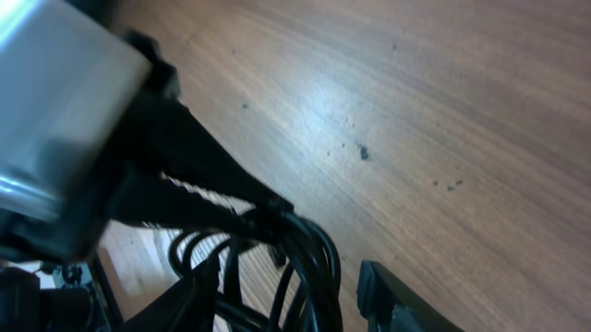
(1) If you measured straight from the spot at pixel x=403, y=263 to the spot at pixel x=471, y=235 with a ruler, what would you get? [meters] Just the number.
Solution: 0.072
(2) the spot at pixel x=354, y=148 further from lens than the spot at pixel x=471, y=235
(yes/no)
Solution: Yes.
(3) How far away does the spot at pixel x=156, y=110 sit from the point where this was shot? [meters] Just the number.
Solution: 0.116
(4) Estimate the distance between the camera and the spot at pixel x=33, y=207. [meters] Just the number.
Solution: 0.096
(5) Tell me how far into the scene the spot at pixel x=403, y=263 sits, measured from the camera. [meters] Just the number.
Solution: 0.310
